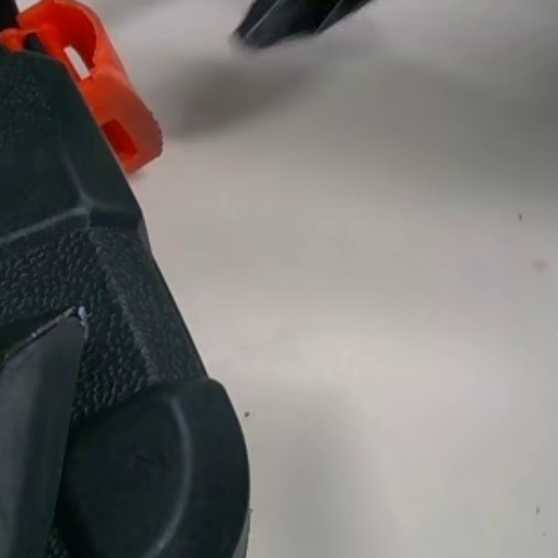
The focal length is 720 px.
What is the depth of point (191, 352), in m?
0.109
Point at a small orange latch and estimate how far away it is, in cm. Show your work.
Location: (66, 24)
Opposite edges: (29, 10), (160, 143)
Size in pixels = √((160 - 29)² + (143 - 10)²) = 187 px
Physical size ≈ 4.0 cm
Distance from the camera = focal length · physical size / size in pixels = 720 · 4.0 / 187 = 15.4 cm
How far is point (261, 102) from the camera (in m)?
0.192
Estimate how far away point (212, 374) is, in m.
0.156
